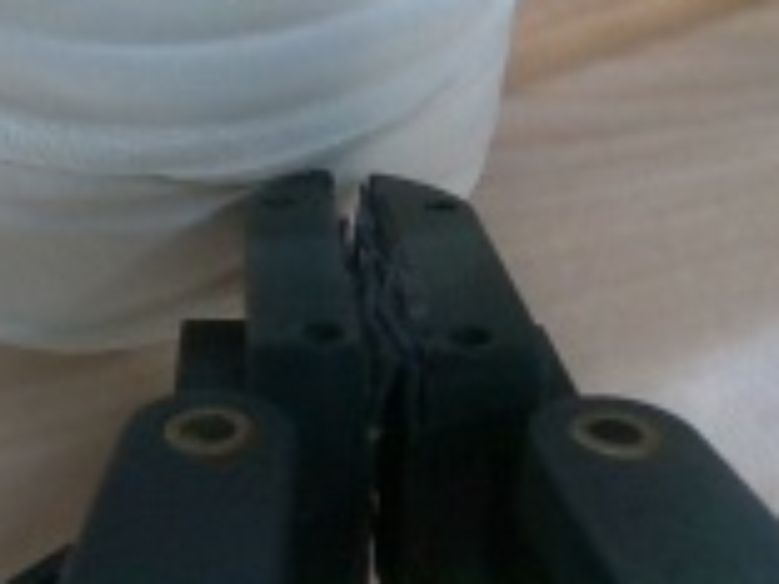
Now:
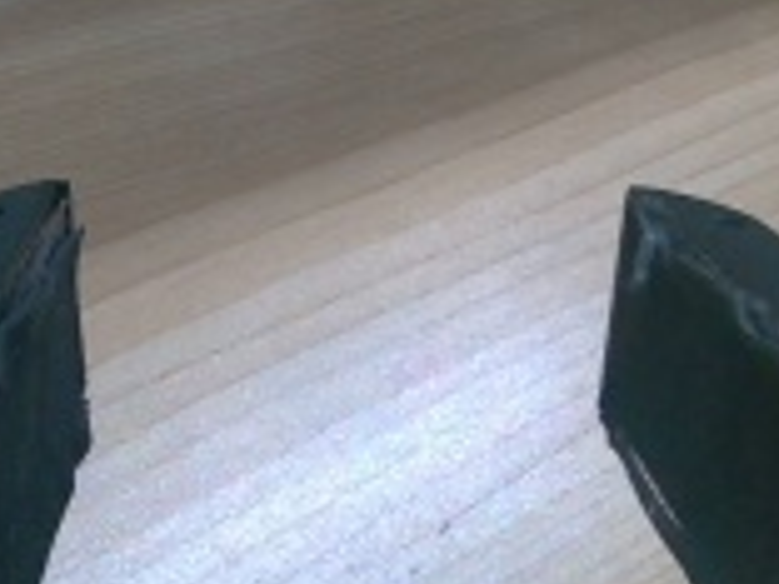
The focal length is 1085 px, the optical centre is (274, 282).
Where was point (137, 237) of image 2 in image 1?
out of view
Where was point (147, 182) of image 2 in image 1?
out of view
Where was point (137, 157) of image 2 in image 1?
out of view
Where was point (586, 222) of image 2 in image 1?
out of view
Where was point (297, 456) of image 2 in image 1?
out of view
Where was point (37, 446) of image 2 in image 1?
on the gripper
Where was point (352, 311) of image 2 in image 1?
out of view
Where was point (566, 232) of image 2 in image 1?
out of view
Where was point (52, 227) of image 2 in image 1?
on the gripper
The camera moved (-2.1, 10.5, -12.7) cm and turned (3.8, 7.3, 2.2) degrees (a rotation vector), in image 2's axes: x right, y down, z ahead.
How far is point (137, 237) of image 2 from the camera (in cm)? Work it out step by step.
In image 1: out of view, so can't triangulate
Depth ≈ 19.9 cm
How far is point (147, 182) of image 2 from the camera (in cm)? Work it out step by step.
In image 1: out of view, so can't triangulate
Depth ≈ 20.8 cm
